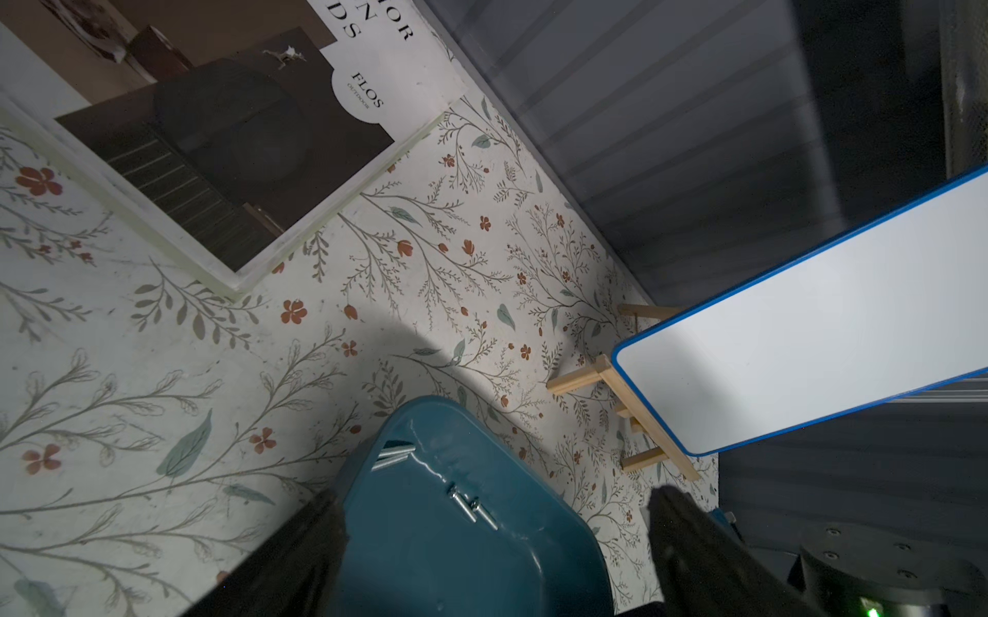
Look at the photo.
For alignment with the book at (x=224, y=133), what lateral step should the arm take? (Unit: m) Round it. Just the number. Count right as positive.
-0.15
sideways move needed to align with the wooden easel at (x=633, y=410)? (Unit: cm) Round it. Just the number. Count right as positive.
15
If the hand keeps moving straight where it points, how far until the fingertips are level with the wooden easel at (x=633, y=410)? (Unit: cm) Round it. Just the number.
22
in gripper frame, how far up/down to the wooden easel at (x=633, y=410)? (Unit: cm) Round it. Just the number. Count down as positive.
17
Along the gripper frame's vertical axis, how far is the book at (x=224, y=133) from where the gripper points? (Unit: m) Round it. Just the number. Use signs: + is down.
-0.08
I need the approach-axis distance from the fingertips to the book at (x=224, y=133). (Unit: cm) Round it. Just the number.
15
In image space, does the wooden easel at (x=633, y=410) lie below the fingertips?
no
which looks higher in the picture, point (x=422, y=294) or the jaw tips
point (x=422, y=294)
